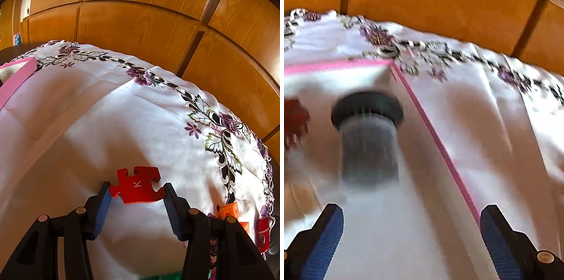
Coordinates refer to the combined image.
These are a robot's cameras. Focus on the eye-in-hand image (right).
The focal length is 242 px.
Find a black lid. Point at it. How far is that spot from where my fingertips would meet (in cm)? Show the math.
Where the fingertips would meet: at (410, 206), depth: about 13.1 cm
Black lid: at (367, 105), depth: about 16.6 cm
Ahead = object depth - fingertip depth = 16.6 - 13.1 = 3.5 cm
Right of the fingertips: about -3.0 cm
Down from the fingertips: about -6.1 cm
Distance = sqrt(ahead^2 + right^2 + down^2) = sqrt(3.5^2 + (-3.0)^2 + (-6.1)^2) = 7.6 cm
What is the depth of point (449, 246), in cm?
16.2
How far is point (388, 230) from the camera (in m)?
0.162
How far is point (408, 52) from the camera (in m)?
0.334
